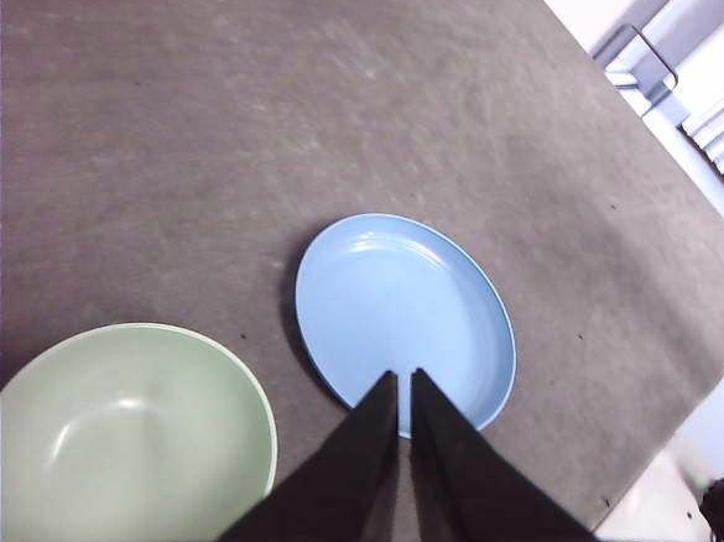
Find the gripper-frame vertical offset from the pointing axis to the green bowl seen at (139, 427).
The gripper's vertical error to the green bowl seen at (139, 427), expressed in its own frame, is 13.9 centimetres down.
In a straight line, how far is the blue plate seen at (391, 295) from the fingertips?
Around 35.7 centimetres, I'd say.
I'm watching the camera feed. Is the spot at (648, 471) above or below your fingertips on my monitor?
The spot at (648, 471) appears below the fingertips in the 2D image.
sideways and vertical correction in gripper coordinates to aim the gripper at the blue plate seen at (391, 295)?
Move 1.3 centimetres to the left and 13.2 centimetres down.
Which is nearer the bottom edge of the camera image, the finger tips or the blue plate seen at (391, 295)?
The finger tips are nearer the bottom of the camera image than the blue plate seen at (391, 295).
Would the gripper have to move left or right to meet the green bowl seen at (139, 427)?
Left, judging by the image.
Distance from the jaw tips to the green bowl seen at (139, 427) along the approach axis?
That'd be 16.6 centimetres.
